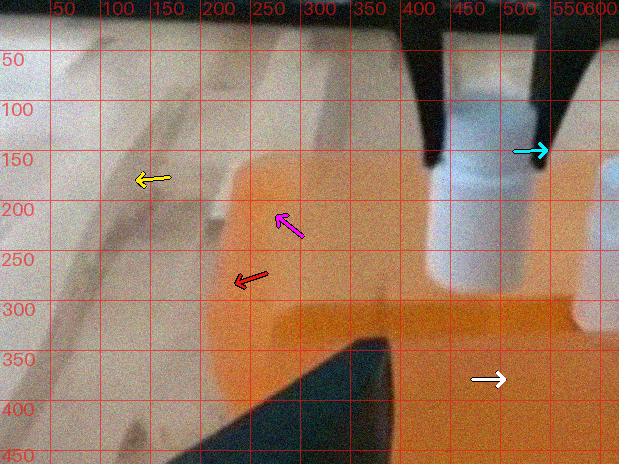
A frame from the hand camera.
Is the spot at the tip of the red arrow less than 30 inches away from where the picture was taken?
yes
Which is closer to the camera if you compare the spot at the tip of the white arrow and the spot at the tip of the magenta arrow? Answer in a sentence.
Pretty sure it's the spot at the tip of the white arrow.
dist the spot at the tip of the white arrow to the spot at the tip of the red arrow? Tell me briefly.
Looks like 4.0 inches.
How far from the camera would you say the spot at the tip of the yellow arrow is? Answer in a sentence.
I'd estimate 19.3 inches.
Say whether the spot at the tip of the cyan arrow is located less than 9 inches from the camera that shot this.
no
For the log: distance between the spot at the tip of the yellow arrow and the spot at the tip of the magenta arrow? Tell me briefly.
About 6.5 inches.
